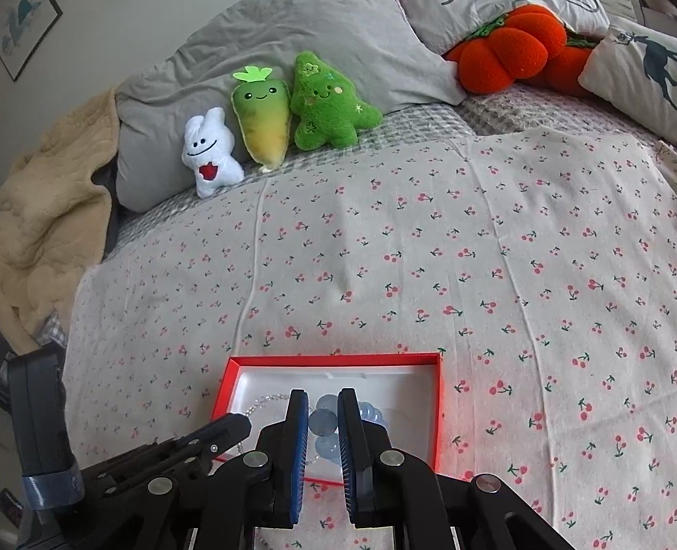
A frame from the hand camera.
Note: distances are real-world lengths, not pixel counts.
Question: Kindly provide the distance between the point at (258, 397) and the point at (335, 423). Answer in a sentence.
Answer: That's roughly 0.159 metres.

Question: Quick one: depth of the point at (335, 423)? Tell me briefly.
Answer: Close to 0.108 metres.

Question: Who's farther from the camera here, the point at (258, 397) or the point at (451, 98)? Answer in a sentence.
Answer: The point at (451, 98) is the more distant one.

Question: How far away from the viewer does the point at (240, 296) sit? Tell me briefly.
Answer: About 0.384 metres.

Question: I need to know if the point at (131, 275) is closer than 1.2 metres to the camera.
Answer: Yes

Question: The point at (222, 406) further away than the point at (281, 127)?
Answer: No

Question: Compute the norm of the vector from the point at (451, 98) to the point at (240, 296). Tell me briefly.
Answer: Best guess: 0.623 metres.

